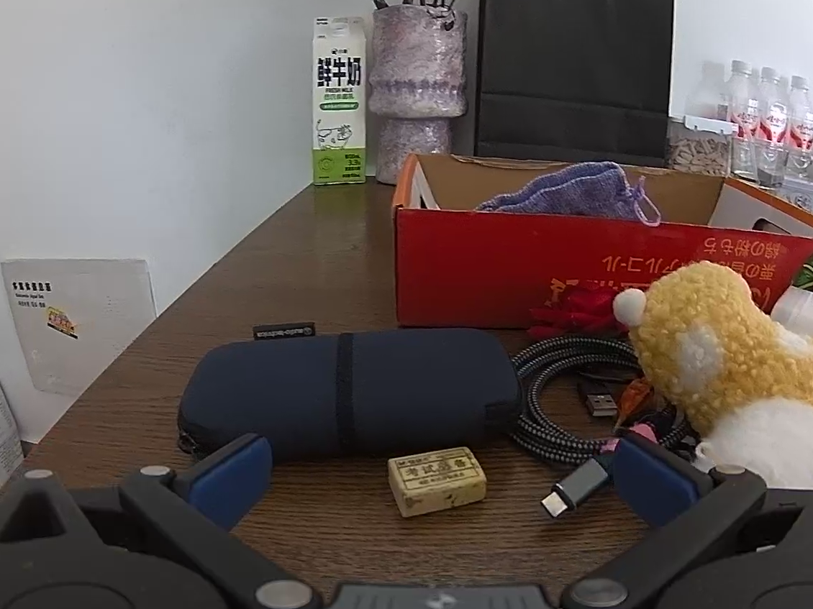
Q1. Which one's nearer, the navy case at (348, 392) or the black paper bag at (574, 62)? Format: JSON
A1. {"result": "navy case"}

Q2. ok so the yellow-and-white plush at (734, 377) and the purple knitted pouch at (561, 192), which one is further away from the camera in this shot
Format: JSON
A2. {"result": "purple knitted pouch"}

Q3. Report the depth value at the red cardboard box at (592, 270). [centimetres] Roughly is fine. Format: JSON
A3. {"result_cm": 30}

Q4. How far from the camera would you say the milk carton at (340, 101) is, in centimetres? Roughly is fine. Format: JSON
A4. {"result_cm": 68}

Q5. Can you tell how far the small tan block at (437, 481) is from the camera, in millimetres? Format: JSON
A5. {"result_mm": 183}

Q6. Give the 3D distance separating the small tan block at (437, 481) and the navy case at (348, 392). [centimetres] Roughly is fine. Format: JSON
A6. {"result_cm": 5}

